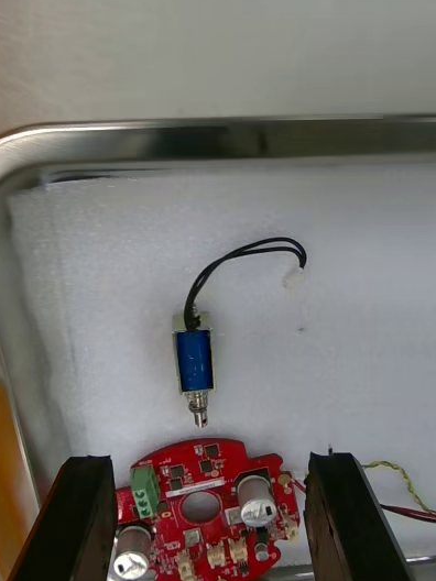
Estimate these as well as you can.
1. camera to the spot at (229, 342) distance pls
18.5 cm.
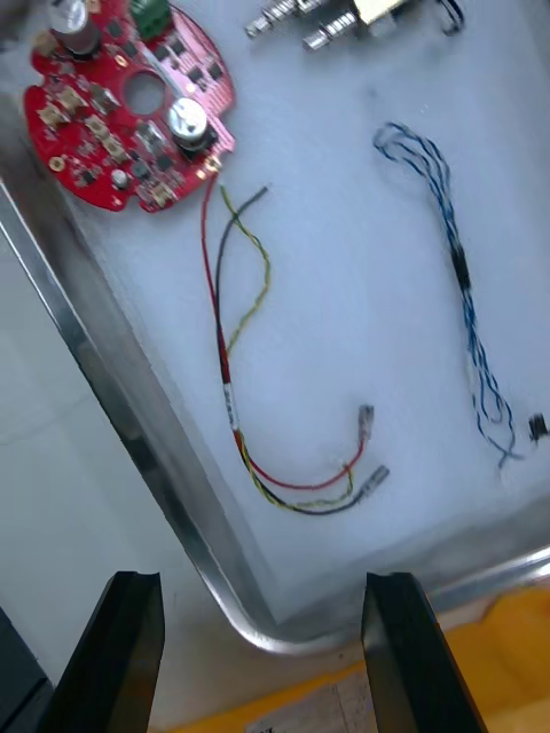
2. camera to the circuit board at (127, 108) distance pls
19.8 cm.
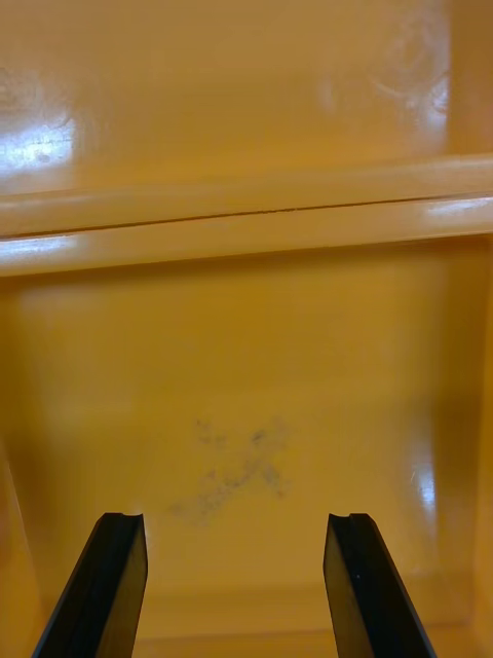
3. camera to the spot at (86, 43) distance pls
20.1 cm.
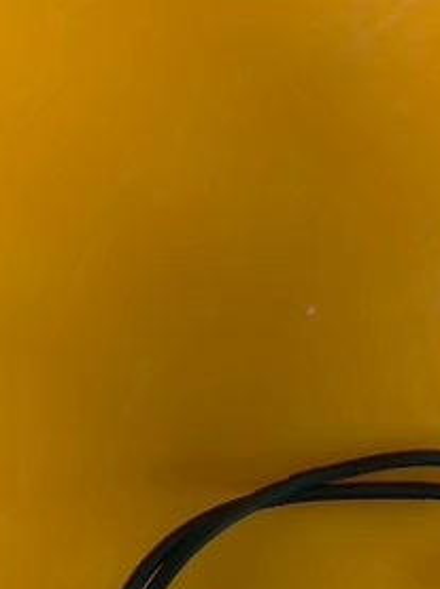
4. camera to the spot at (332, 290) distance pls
8.4 cm.
